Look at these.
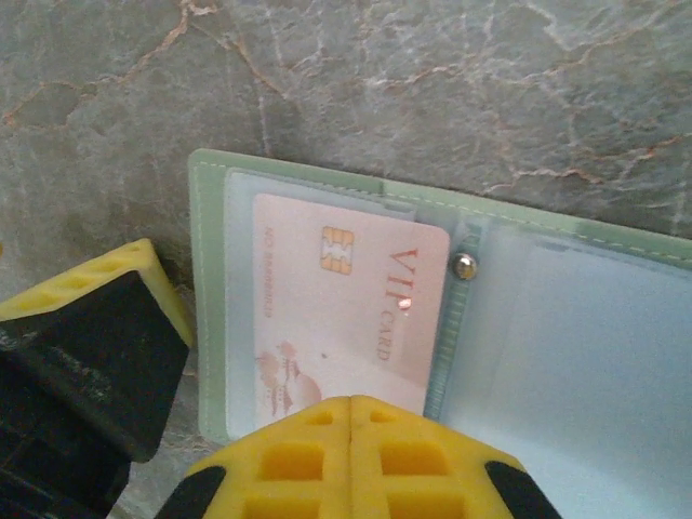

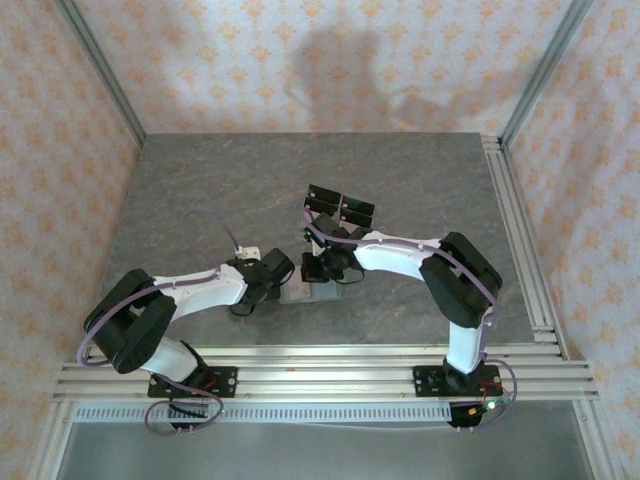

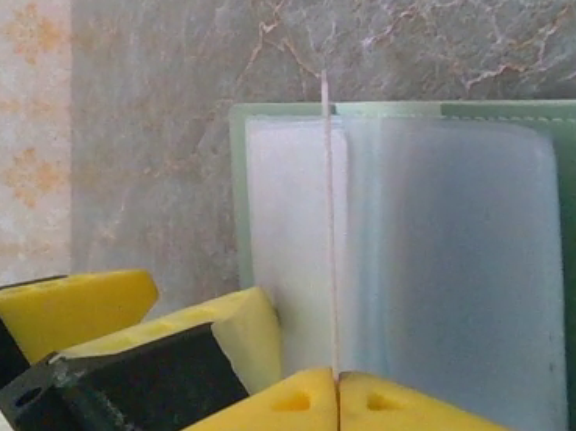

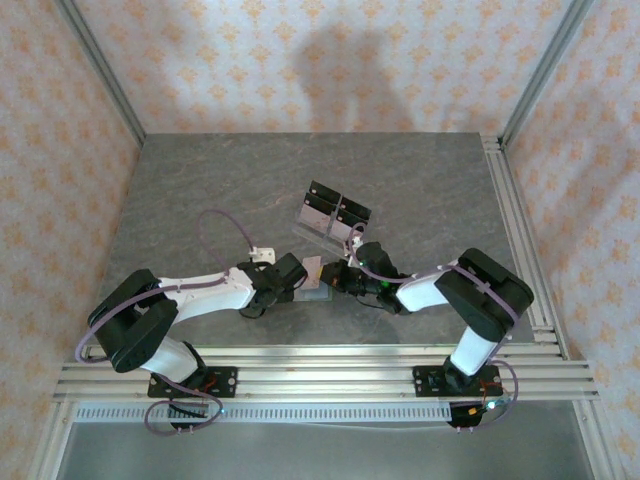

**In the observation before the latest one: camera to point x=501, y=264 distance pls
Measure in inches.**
4.0 inches

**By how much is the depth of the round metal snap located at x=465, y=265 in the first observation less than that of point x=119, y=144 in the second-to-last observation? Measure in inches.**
12.6 inches

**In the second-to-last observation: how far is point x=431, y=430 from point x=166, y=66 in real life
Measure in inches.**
10.8 inches

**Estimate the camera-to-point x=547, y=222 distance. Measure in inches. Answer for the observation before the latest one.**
3.8 inches

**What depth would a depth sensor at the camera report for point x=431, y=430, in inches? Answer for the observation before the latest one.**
2.9 inches

